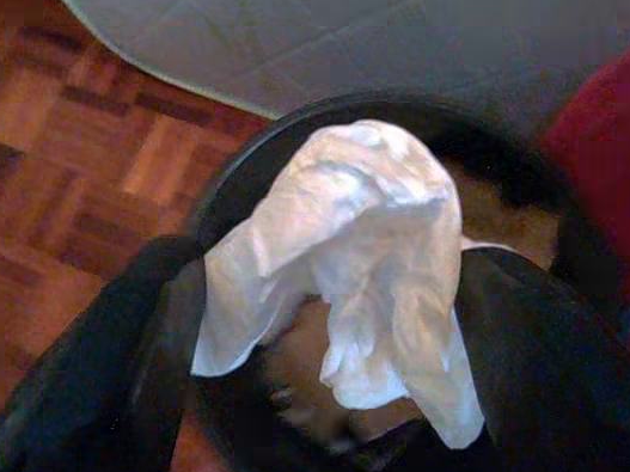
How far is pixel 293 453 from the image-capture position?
361mm

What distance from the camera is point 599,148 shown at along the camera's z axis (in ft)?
0.873

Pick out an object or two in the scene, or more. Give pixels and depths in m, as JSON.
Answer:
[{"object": "crumpled white tissue", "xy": [347, 250], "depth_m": 0.098}]

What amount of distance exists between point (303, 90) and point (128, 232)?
30.2 centimetres

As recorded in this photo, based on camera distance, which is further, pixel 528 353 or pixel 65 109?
pixel 65 109

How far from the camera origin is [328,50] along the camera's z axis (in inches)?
18.34

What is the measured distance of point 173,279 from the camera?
76 millimetres

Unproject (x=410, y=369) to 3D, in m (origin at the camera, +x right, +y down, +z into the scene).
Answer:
(0.019, 0.027, 0.098)

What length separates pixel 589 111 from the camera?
0.269 metres

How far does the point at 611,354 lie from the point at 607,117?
0.770ft

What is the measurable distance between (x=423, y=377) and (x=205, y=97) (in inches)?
25.59

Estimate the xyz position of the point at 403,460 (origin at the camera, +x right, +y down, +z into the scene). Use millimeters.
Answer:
(67, 171, 367)

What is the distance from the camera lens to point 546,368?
0.067 meters

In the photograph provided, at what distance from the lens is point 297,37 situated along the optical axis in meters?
0.465

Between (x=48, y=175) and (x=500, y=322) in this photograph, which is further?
(x=48, y=175)

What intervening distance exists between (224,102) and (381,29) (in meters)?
0.321

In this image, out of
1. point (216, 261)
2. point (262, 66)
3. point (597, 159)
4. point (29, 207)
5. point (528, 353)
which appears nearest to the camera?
point (528, 353)

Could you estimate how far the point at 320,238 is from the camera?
89mm
